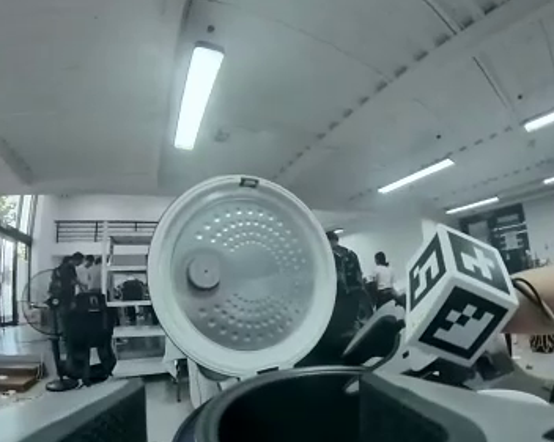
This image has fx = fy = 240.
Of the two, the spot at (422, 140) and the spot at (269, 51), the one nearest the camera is the spot at (269, 51).
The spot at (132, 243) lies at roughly 9.3 ft from the camera.
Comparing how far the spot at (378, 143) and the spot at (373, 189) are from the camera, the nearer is the spot at (378, 143).
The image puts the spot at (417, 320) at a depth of 0.5 ft.
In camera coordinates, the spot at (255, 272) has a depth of 1.0 ft.
